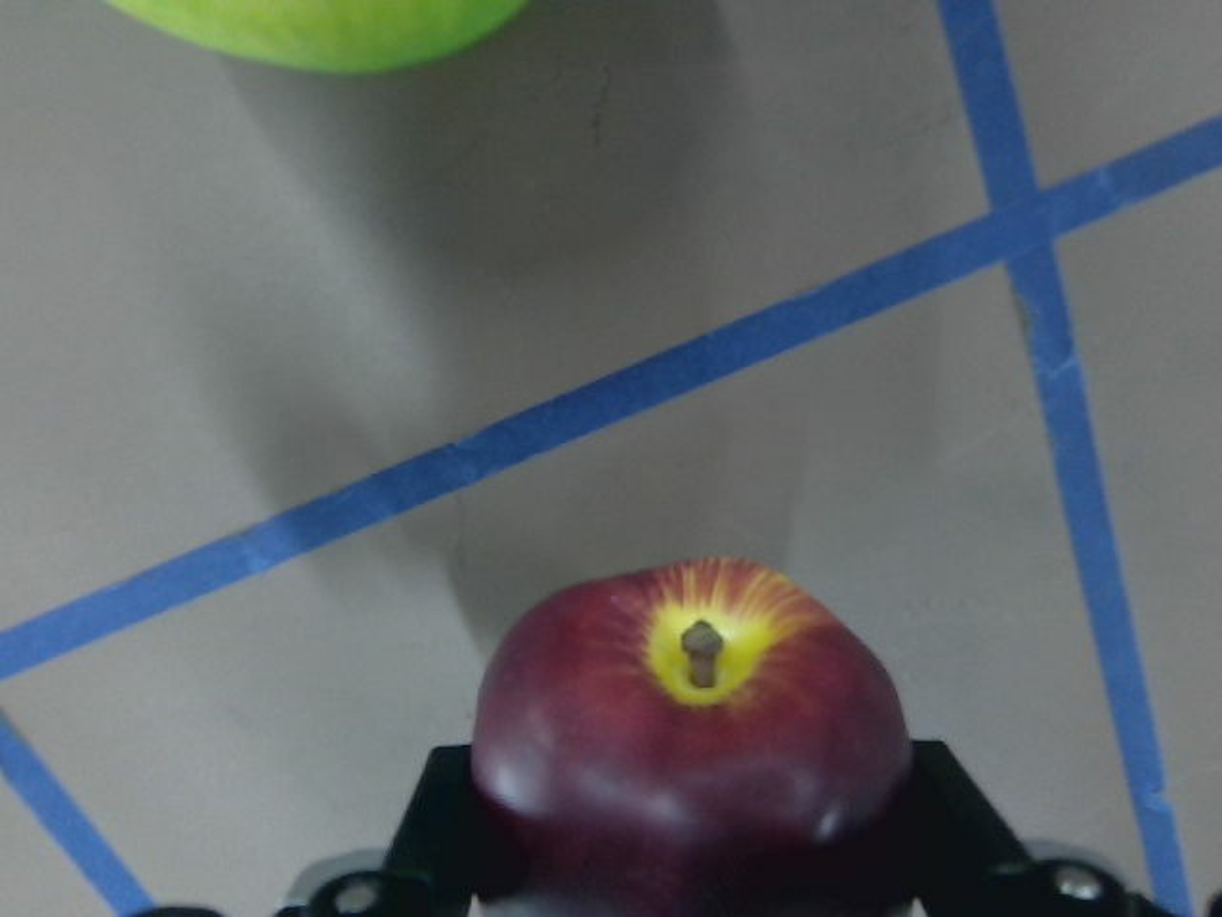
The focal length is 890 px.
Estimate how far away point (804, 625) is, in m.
0.147
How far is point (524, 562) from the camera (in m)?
0.187
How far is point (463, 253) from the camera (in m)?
0.164
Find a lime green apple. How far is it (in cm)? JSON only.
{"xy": [333, 37], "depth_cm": 10.9}
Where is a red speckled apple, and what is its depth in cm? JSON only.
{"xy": [690, 734], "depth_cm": 13.0}
